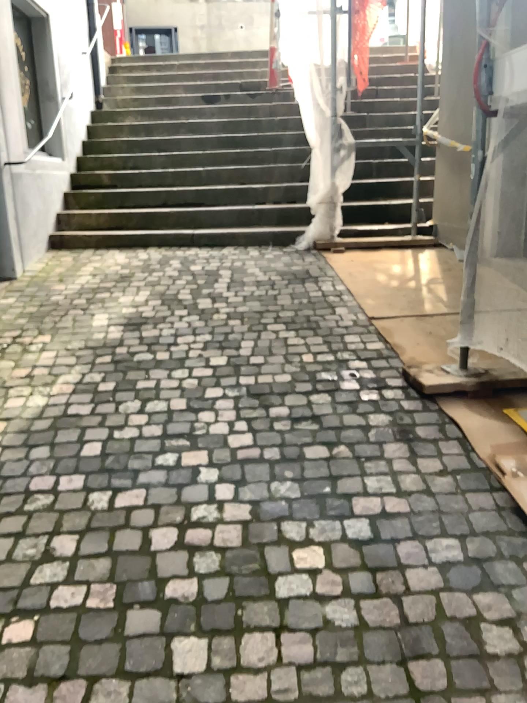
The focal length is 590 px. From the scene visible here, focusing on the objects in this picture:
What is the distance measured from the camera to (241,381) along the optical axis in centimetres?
273

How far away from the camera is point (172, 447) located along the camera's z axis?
7.43 ft

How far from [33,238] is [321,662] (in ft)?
13.1

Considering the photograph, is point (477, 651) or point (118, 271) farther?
point (118, 271)

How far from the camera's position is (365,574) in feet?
5.45

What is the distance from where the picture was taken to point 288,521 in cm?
186

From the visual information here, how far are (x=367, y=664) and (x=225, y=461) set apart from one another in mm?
919

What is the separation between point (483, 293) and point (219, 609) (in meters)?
1.57

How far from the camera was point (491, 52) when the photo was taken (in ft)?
7.35

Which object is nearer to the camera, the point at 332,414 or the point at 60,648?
the point at 60,648

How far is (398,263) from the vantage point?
428 centimetres

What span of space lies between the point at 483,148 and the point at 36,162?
3.60 metres

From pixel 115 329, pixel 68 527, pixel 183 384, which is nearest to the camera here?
pixel 68 527

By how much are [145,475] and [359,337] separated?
1.49 m

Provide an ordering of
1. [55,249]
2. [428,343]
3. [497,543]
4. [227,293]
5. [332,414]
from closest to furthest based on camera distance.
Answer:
[497,543] → [332,414] → [428,343] → [227,293] → [55,249]

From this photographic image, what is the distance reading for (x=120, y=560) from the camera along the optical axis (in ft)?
5.70

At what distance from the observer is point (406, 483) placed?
2.02 meters

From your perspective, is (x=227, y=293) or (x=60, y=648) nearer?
(x=60, y=648)

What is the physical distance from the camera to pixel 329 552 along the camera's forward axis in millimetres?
1740

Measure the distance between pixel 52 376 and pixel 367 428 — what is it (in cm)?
153

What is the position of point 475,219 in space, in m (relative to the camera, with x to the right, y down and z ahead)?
(0.84, -0.49, 2.35)

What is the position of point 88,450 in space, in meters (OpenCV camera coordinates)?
(-0.67, 0.41, 2.26)

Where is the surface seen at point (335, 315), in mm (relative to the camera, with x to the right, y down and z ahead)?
(421, -162, 3438)
